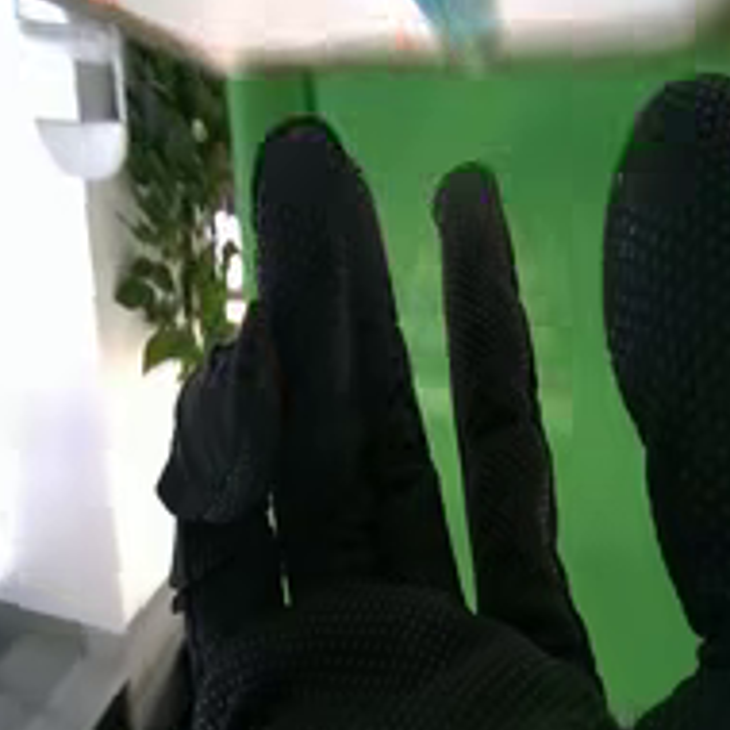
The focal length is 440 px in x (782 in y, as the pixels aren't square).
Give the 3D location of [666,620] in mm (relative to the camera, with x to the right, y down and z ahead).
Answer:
(853, 407, 1156)

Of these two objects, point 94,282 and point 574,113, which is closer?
point 574,113

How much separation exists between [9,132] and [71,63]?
452mm

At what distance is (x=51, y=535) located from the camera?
2.877 meters

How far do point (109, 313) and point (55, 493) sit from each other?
0.789 m

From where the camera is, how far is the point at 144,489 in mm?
2885

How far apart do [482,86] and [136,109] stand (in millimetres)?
2213

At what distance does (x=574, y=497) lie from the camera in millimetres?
1173

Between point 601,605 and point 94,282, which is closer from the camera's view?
point 601,605

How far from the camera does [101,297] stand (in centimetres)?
261.0

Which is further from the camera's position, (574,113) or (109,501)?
(109,501)

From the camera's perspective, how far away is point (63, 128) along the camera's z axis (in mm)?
2444

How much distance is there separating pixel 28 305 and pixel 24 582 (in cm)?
107.6

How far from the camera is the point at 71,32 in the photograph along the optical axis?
2.396 metres

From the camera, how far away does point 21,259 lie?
2653 mm

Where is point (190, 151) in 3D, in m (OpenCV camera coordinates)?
(-1.035, -0.712, 2.661)

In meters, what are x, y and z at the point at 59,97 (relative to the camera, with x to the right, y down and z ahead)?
(-1.665, -0.820, 2.484)

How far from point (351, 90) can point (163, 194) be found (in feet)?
6.216

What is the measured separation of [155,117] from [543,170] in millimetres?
2304

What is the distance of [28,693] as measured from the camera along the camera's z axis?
2802 mm

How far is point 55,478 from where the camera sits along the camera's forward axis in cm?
281.4
